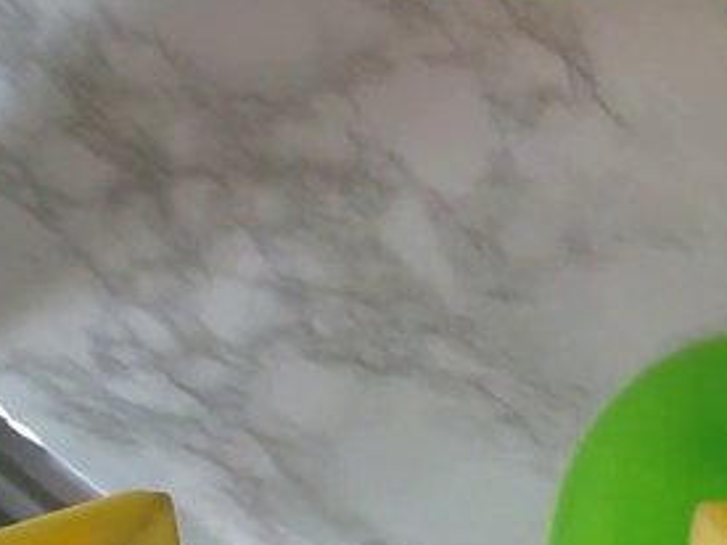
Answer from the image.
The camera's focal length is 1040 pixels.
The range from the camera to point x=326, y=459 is 37.4 cm.
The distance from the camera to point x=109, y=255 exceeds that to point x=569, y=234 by 5.8 cm.
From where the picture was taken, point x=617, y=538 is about 18.6 cm away.
